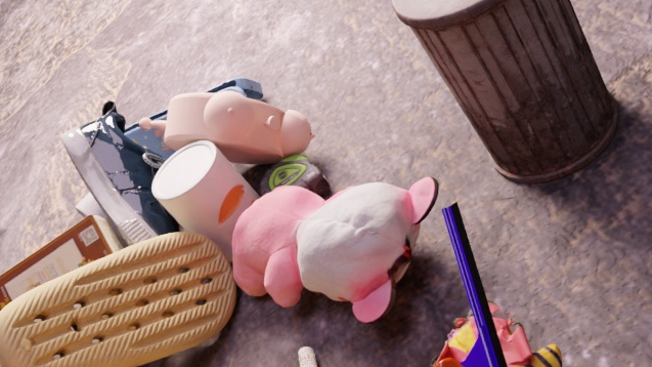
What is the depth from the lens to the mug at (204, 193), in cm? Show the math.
Edge pixels: (154, 175), (231, 257)
True size parallel to the image plane ~ 11.6 cm
Size in the image = sqrt((231 - 154)**2 + (257 - 175)**2) = 112 px
Focal length ~ 940 px
Depth = focal length * true size / size in the image = 940 * 11.6 / 112 = 97.4 cm
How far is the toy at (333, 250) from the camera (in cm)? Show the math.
Edge pixels: (231, 245), (415, 245)
True size parallel to the image plane ~ 16.7 cm
Size in the image = 415 - 231 = 184 px
Depth = focal length * true size / size in the image = 940 * 16.7 / 184 = 85.3 cm
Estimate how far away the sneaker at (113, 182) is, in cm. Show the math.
Edge pixels: (104, 104), (177, 230)
True size parallel to the image plane ~ 15.7 cm
Size in the image = sqrt((177 - 104)**2 + (230 - 104)**2) = 146 px
Depth = focal length * true size / size in the image = 940 * 15.7 / 146 = 101.1 cm
